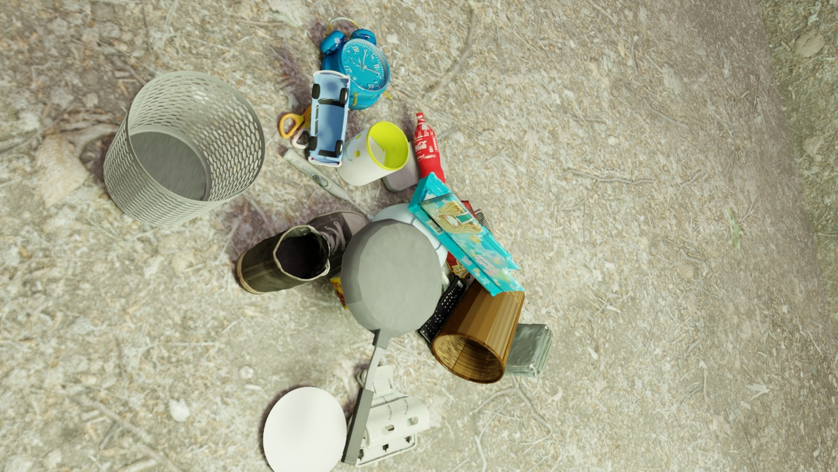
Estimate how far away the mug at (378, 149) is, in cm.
99.7
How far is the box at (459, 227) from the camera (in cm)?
99.2
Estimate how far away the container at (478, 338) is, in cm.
107.4
